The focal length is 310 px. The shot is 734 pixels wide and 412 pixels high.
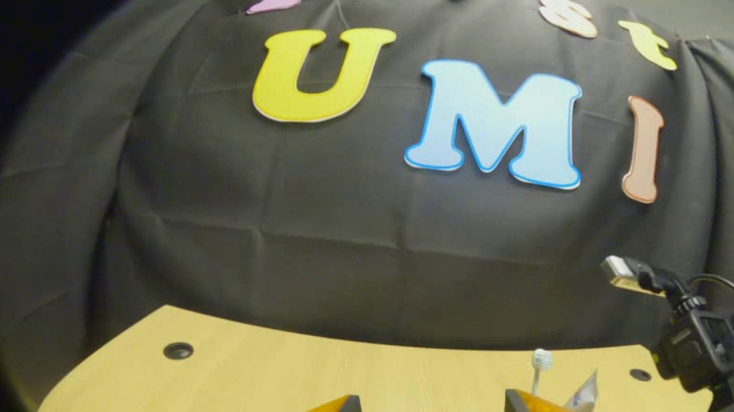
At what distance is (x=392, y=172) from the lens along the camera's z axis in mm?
651

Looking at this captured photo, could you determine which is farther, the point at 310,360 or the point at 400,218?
the point at 400,218

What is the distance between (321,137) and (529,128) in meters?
0.464

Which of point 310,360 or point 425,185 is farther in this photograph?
point 425,185

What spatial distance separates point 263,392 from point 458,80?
793mm

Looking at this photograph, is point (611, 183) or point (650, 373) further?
point (611, 183)

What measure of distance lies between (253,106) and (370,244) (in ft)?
1.608

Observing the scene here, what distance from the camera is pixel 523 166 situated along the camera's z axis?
598 millimetres

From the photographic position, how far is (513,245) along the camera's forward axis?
1.978 ft

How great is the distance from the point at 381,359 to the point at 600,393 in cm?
41.8

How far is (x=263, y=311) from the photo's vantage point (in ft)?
2.132

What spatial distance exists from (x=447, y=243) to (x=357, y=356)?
327 millimetres

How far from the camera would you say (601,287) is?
55.7 cm

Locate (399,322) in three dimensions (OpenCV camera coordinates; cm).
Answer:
(6.8, 29.5, 62.7)

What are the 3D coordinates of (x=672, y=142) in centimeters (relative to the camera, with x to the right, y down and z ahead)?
(82.2, -27.8, 50.7)

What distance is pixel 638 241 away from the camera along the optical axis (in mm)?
526

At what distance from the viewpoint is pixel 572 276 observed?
1.885 ft

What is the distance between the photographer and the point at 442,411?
32.0cm

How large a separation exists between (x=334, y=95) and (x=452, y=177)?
0.358 m

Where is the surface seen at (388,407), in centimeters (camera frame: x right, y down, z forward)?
(1.5, 31.6, 33.2)

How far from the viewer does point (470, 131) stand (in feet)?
2.061
